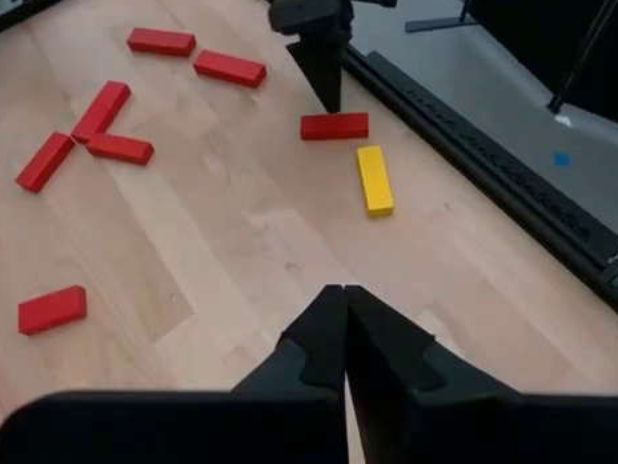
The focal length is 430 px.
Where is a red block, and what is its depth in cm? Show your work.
Location: (57, 308)
Edges: (18, 321), (85, 299)
Span in the image = sqrt((85 - 18)^2 + (321 - 299)^2) = 71 px
Actual span: about 6.6 cm
Depth = focal length * actual span / span in the image = 430 * 6.6 / 71 = 40.0 cm
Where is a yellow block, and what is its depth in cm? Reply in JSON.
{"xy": [372, 163], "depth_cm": 45.5}
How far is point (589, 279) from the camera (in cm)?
38.3
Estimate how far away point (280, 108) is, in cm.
51.8
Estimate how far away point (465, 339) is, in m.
0.380
